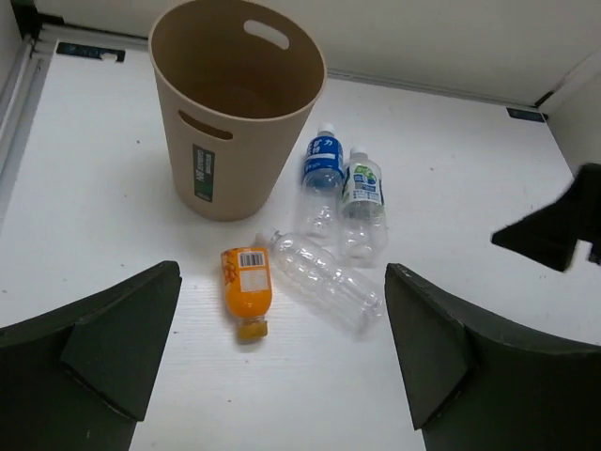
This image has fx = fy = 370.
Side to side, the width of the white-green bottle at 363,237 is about 7 centimeters.
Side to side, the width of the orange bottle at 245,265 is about 6 centimeters.
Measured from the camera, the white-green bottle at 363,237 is 62 centimeters away.
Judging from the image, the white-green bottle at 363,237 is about 21 centimeters long.
